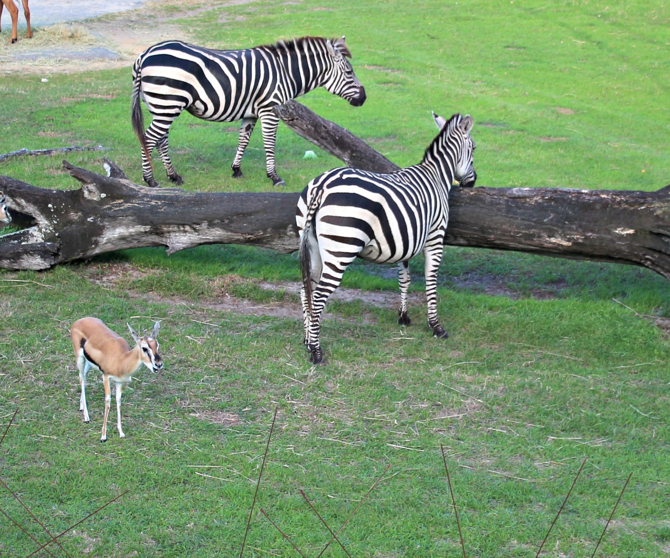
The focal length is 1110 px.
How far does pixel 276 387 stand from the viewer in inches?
302

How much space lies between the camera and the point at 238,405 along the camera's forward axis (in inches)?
291

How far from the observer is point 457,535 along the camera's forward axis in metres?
5.89

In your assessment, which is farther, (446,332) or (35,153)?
(35,153)

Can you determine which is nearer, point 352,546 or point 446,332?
point 352,546

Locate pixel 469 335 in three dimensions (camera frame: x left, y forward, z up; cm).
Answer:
(-105, 867, -44)

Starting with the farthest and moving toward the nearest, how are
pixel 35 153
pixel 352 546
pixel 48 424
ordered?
pixel 35 153 > pixel 48 424 > pixel 352 546

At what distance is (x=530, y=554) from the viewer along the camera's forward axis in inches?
225

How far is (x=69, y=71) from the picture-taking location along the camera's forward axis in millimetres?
17719

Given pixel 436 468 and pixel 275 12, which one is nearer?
pixel 436 468

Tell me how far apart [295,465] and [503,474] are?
3.99ft

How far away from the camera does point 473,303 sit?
934 centimetres

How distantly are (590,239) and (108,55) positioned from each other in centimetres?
1222

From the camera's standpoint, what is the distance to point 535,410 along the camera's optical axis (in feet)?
24.3

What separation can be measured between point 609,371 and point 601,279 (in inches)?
83.1

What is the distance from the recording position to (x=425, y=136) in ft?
46.2

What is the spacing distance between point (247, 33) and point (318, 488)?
14770 mm

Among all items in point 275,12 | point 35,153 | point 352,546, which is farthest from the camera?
point 275,12

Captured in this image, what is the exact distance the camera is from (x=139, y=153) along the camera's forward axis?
43.7 feet

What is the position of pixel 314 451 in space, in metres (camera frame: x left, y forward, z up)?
(0.11, 6.78, -1.03)

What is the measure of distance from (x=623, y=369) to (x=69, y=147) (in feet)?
25.6

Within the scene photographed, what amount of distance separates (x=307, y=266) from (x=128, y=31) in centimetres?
1392

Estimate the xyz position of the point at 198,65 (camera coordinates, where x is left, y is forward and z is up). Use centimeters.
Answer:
(144, 1176, 225)
